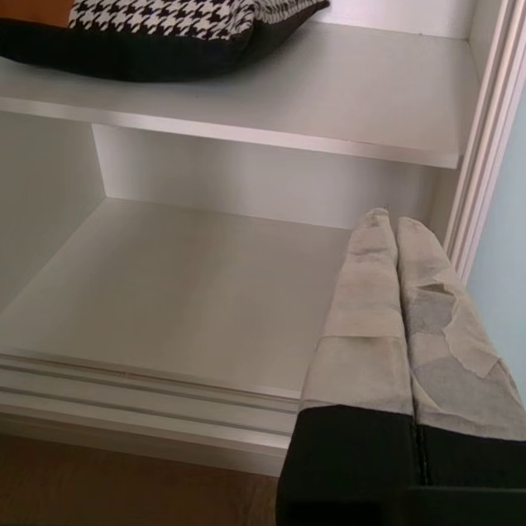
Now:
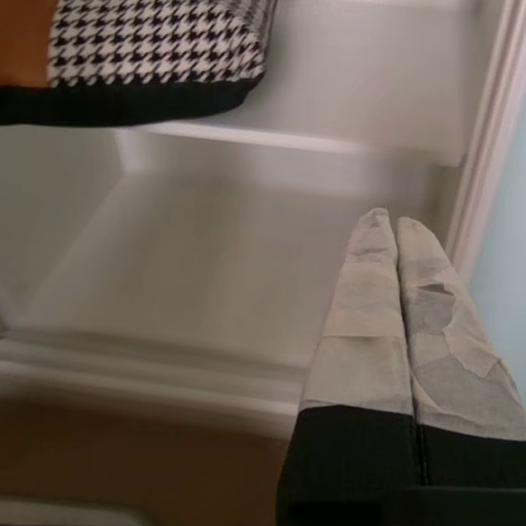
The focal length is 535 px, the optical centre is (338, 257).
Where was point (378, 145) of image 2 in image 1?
[370, 144]
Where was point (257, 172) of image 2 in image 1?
[243, 200]
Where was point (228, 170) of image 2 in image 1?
[214, 198]
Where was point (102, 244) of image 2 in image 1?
[77, 266]
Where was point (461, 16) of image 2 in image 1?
[452, 42]
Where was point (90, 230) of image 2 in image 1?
[65, 252]
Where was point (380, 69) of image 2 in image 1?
[372, 81]
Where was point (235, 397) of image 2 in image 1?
[210, 427]
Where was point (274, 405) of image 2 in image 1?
[252, 437]
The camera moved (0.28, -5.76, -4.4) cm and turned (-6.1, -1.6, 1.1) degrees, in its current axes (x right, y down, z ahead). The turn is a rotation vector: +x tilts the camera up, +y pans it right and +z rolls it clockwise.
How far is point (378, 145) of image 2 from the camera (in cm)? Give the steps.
In image 1: (370, 144)
Lens distortion: small
With the camera's turn undone = (370, 144) rotated by (6.1, 1.6, -1.1) degrees = (383, 82)
Shift in y = 82 - 145 = -63 px
Pixels from centre = 82 - 257 = -175 px
Depth = (focal length × move down - pixels from centre × move ahead) / shift = (535 × (-5.76) - (-175) × (-4.4)) / (-63) = (-3081.6 - 770) / (-63) = -3851.6 / (-63) = 61.1 cm
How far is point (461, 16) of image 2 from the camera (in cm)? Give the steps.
In image 1: (452, 42)
Lens distortion: small
With the camera's turn undone = (452, 42) rotated by (6.1, 1.6, -1.1) degrees = (469, -32)
Shift in y = -32 - 16 = -48 px
Pixels from centre = -32 - 257 = -289 px
Depth = (focal length × move down - pixels from centre × move ahead) / shift = (535 × (-5.76) - (-289) × (-4.4)) / (-48) = (-3081.6 - 1271.6) / (-48) = -4353.2 / (-48) = 90.7 cm
